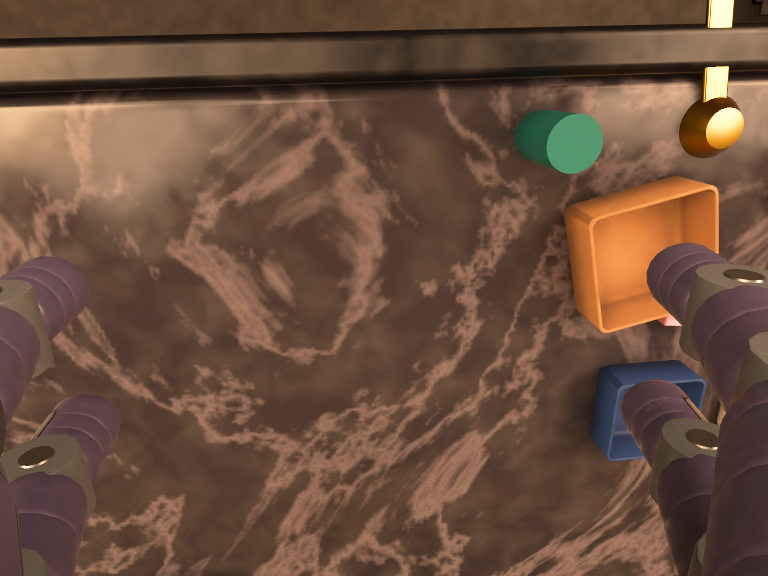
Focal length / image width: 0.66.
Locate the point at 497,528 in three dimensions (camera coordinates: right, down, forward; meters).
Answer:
(0.144, 0.306, 0.650)

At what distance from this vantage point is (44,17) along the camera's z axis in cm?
116.7

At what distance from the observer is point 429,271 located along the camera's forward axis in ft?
1.678

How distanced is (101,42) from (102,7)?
0.986 m

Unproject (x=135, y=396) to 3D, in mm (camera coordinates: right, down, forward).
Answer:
(-257, 112, 529)

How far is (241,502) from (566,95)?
21.76 inches

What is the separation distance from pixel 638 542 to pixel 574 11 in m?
1.196

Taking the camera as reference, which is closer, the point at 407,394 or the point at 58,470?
the point at 58,470

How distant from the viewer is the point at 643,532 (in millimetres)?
680

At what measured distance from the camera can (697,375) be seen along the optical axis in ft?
1.792

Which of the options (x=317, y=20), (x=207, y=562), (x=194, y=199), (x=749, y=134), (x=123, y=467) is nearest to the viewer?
(x=194, y=199)

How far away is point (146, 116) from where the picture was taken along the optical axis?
433 mm

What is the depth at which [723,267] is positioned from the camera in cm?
12.1

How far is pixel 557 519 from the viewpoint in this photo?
65.5 cm

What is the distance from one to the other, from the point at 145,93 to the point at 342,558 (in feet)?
1.858

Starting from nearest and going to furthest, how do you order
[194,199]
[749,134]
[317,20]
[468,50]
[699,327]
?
[699,327], [468,50], [194,199], [749,134], [317,20]

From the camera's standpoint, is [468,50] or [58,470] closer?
[58,470]

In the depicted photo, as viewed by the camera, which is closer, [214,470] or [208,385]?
[208,385]

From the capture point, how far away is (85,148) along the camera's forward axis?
437 millimetres

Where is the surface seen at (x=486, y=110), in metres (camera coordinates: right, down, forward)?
(0.092, -0.160, 0.460)

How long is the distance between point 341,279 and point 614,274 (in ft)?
0.925

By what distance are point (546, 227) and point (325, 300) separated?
0.231 m

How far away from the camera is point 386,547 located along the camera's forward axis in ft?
2.109
